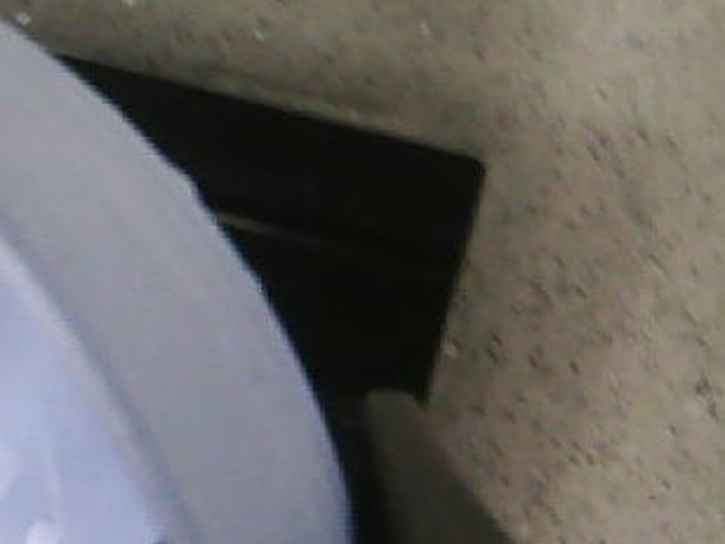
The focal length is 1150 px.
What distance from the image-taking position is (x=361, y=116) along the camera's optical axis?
0.36 m

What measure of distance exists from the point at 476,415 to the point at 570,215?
0.07m

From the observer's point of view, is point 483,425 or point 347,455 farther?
point 483,425

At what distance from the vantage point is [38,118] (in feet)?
0.28

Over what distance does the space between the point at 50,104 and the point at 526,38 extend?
0.28 metres

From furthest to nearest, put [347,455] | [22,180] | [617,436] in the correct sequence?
1. [617,436]
2. [347,455]
3. [22,180]

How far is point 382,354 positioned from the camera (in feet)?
1.11

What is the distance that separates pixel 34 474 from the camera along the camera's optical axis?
0.14 m

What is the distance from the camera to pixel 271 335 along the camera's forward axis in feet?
0.32

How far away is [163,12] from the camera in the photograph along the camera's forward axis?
1.221 feet

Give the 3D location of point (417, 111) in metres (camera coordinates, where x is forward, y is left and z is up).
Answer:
(0.356, -0.017, 0.050)

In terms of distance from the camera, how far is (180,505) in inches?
2.83

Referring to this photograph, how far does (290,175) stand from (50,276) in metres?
0.28

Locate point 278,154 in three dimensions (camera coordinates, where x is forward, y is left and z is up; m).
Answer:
(0.354, 0.026, 0.036)

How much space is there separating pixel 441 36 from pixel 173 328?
11.63 inches

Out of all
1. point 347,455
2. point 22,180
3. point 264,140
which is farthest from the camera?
point 264,140

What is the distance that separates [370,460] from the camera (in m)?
0.10

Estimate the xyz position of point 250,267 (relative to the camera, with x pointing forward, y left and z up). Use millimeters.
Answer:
(348, 34, 1)

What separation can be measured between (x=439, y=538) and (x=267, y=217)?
26.7 centimetres

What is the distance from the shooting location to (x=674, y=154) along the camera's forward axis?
0.34 metres

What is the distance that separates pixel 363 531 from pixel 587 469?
236 millimetres

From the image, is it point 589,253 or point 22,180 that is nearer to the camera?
point 22,180

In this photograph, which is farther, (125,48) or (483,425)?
(125,48)
